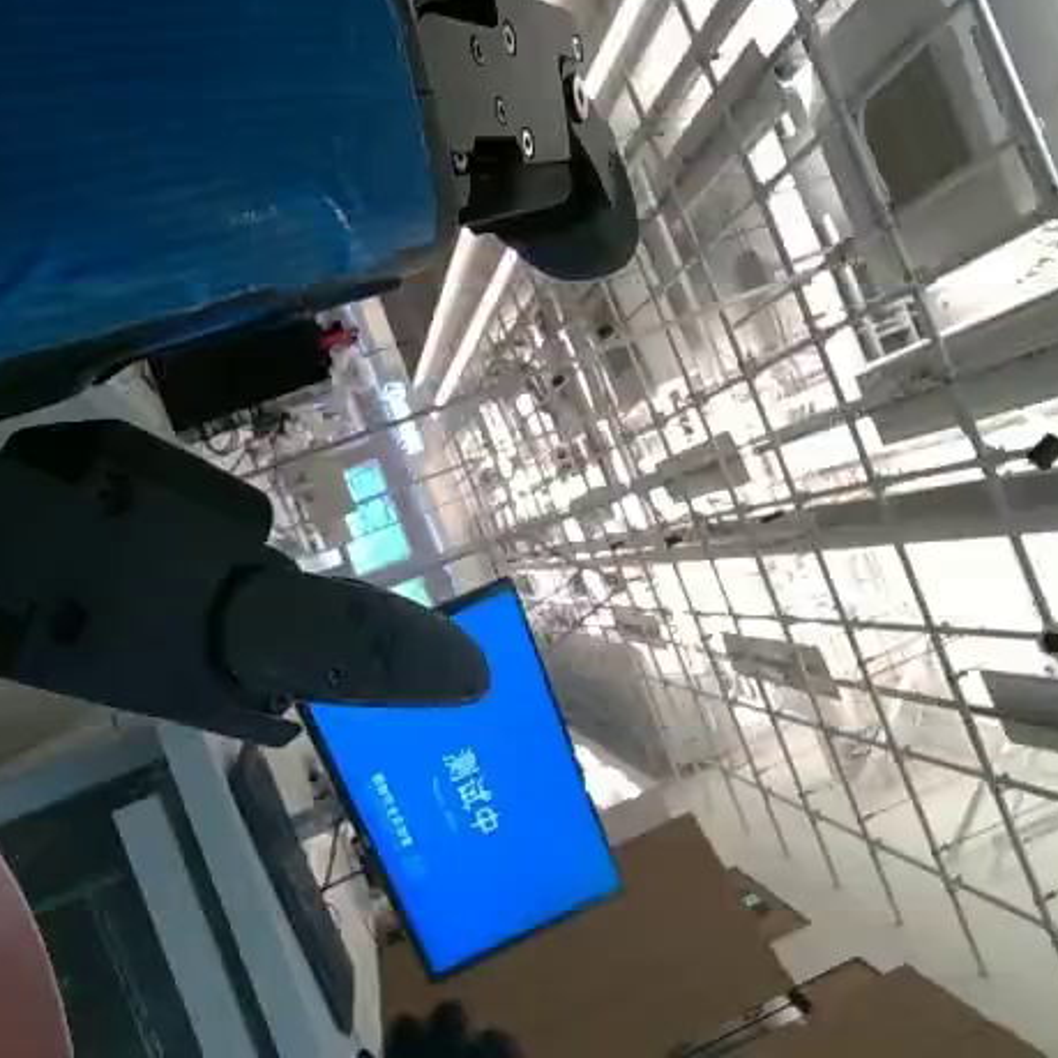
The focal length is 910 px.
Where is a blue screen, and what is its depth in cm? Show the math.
Position in the image: (473, 794)
Opposite edges: (352, 829), (568, 736)
Size in the image = sqrt((568 - 352)^2 + (829 - 736)^2) = 235 px
Actual size: about 33.3 cm
Depth = focal length * actual size / size in the image = 910 * 33.3 / 235 = 128.9 cm
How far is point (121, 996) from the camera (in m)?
1.339
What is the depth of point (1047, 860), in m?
3.392
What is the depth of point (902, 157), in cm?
286.9
